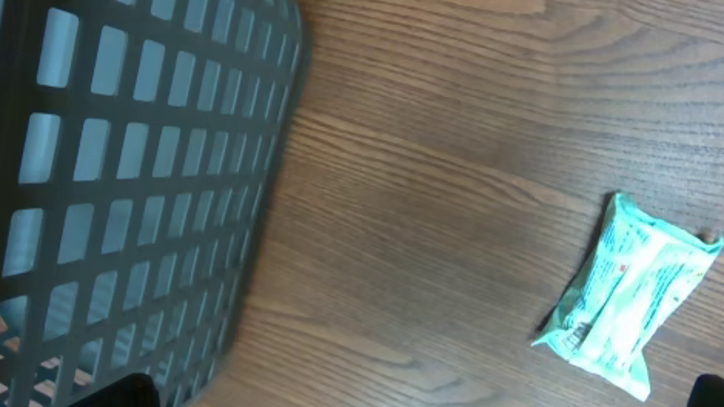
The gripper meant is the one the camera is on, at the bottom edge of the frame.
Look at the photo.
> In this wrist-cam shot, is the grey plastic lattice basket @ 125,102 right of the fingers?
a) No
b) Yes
a
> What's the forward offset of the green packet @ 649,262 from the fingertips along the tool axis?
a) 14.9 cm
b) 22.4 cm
b
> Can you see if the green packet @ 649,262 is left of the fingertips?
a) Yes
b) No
b
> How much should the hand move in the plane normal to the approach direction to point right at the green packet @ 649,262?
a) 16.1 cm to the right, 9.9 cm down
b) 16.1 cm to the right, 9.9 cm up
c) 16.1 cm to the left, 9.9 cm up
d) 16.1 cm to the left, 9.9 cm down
a
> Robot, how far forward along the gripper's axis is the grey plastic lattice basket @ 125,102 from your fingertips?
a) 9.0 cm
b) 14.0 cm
b
